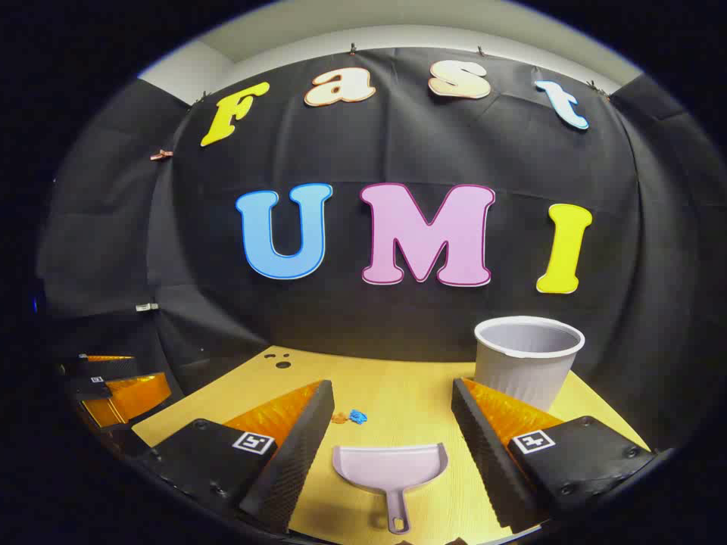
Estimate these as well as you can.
Guess how far the garbage bin at (528,359) is from the lens.
29.0 cm
Distance from point (352,200) to point (407,110)?
37.3 cm
Is the trash at (354,416) less than 20 cm from the camera?
nope
Which is closer to where the photo was taken from, point (463,442) or point (352,200)?
point (463,442)
Need depth of point (432,429) from the camera.
39.9 cm
Say which is more distant from the camera: point (407,110) or point (207,265).
point (207,265)
How far is point (368,344) from where the picture was taken?
74.5 cm
